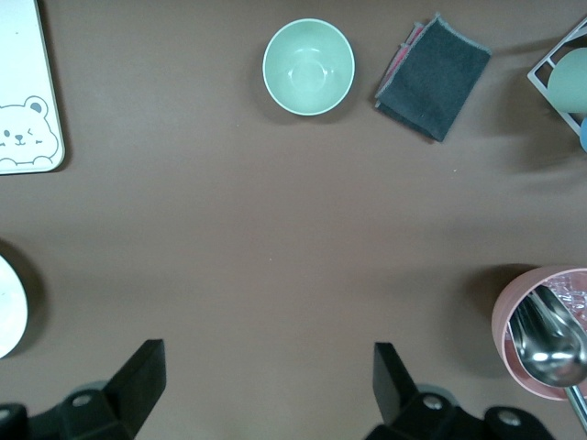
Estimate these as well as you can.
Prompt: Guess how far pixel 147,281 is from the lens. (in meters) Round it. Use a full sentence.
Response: The z-distance from the camera to pixel 147,281 is 0.57 m.

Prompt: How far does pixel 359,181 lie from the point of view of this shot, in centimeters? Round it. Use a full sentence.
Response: The estimated depth of pixel 359,181 from the camera is 53 cm.

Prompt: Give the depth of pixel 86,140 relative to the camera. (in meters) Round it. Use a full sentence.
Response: In this image, the depth of pixel 86,140 is roughly 0.53 m.

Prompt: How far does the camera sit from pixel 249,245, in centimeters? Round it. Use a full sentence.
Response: Pixel 249,245 appears at a camera distance of 56 cm.

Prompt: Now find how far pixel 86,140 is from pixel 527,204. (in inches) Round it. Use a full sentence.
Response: The segment joining pixel 527,204 and pixel 86,140 has a length of 27 in.

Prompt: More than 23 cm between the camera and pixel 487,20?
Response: yes

